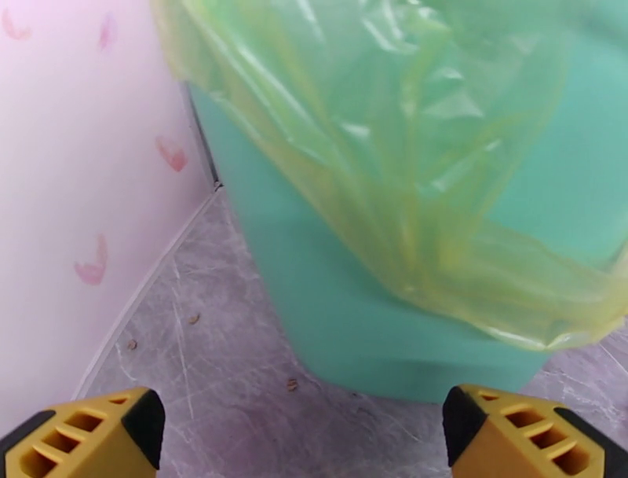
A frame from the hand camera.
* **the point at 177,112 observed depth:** 40.9 cm
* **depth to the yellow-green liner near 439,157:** 6.0 cm
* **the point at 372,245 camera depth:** 8.1 cm
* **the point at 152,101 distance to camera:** 36.1 cm
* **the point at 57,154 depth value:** 23.9 cm
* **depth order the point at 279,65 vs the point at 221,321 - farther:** the point at 221,321
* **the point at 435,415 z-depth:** 17.3 cm
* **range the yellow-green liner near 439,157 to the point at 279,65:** 3.8 cm
